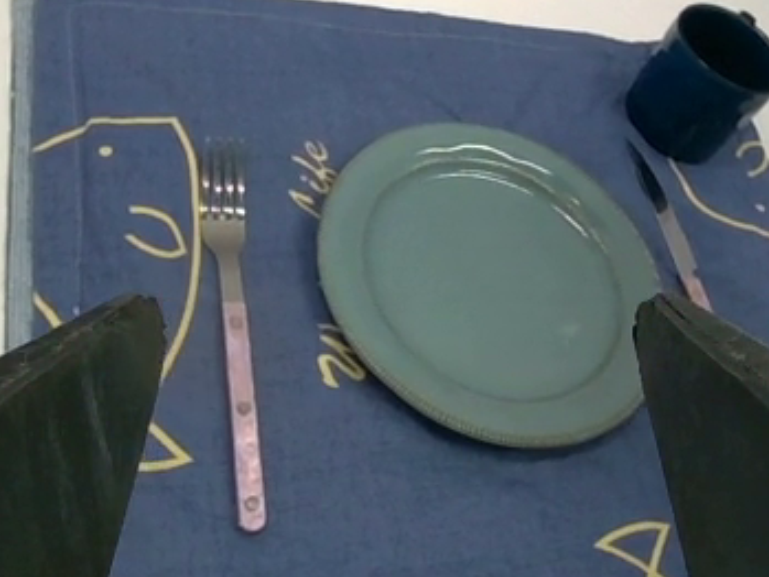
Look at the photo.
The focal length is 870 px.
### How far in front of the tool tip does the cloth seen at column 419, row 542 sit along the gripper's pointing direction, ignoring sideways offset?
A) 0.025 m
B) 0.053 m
B) 0.053 m

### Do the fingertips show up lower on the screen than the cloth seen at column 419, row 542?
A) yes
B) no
B) no

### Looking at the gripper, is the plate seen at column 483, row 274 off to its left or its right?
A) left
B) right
B) right

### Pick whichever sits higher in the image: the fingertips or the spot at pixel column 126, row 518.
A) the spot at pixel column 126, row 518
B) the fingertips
B) the fingertips

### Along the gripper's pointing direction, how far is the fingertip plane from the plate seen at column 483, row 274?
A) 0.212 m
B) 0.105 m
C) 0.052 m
A) 0.212 m

